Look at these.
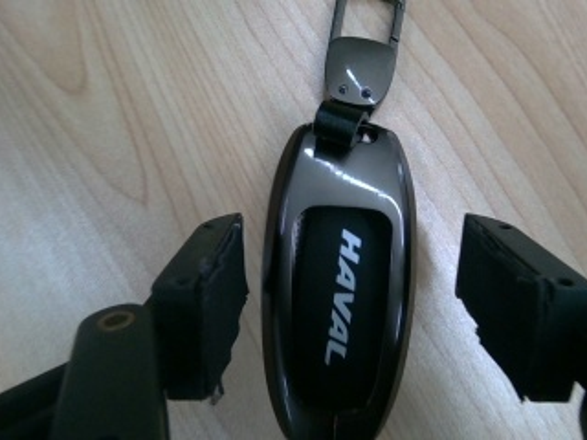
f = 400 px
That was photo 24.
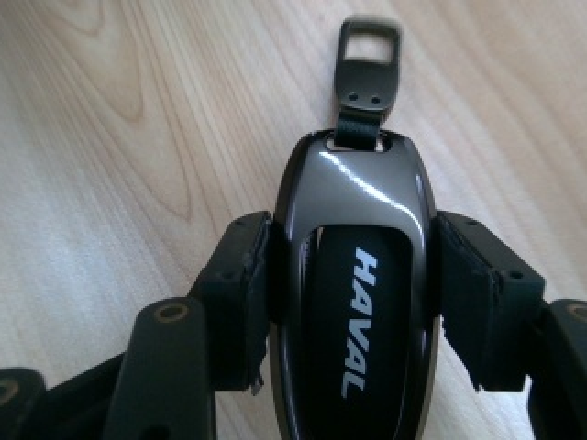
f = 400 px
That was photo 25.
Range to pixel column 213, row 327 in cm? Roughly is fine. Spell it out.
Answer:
seven centimetres
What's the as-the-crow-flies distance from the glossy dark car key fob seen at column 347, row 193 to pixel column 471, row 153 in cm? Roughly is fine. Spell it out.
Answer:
seven centimetres
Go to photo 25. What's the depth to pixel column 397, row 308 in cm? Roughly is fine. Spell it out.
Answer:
nine centimetres
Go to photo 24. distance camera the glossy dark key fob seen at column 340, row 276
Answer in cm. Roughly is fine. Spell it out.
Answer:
eleven centimetres
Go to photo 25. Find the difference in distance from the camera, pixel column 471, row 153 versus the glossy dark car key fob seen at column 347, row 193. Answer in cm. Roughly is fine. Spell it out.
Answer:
four centimetres
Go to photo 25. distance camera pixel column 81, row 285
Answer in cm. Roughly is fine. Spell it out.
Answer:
fourteen centimetres
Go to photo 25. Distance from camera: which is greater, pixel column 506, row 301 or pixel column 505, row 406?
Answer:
pixel column 505, row 406
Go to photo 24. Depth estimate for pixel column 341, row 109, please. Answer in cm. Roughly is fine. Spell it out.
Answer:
nine centimetres
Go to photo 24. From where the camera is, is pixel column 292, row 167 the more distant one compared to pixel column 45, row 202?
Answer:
no
